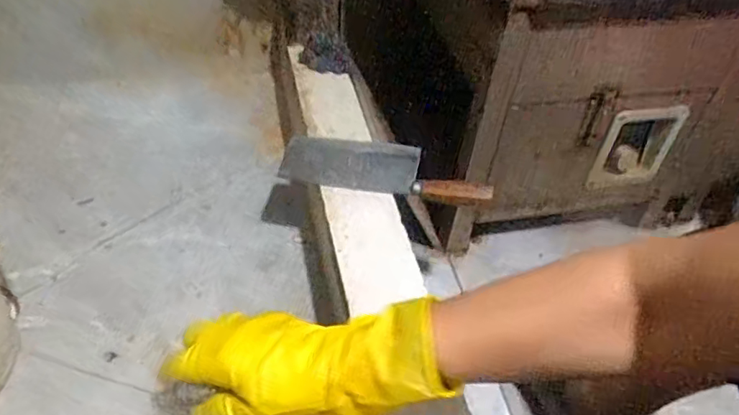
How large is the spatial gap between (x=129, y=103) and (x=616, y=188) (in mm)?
945

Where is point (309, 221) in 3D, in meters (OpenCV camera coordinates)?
(-0.096, 0.022, 0.895)

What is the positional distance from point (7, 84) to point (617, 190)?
3.905 ft

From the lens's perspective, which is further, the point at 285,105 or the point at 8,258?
the point at 285,105

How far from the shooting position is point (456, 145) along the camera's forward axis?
3.892 feet

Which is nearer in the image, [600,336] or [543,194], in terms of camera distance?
[600,336]

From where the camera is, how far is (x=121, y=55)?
1.118 m

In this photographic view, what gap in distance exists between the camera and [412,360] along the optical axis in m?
0.381

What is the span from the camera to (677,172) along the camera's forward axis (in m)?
1.036

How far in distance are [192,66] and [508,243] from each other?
733 millimetres

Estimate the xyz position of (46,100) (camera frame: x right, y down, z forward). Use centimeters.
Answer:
(-64.1, -21.3, 111.4)

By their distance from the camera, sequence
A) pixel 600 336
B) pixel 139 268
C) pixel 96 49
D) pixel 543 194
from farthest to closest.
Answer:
pixel 96 49
pixel 543 194
pixel 139 268
pixel 600 336

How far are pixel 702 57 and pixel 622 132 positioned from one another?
0.500ft

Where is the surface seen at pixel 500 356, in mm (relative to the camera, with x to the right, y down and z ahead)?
(86, 97, 366)

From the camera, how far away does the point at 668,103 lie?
88.1cm

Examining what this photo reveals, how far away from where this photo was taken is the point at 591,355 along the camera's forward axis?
0.345m

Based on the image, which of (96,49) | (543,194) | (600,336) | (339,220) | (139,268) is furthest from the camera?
(96,49)

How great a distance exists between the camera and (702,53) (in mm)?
817

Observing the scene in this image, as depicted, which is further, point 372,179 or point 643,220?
point 643,220

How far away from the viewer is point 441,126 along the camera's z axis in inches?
46.28

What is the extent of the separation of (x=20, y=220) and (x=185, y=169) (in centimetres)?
26.7

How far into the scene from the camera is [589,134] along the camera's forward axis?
2.939 ft

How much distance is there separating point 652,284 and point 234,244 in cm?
65.9
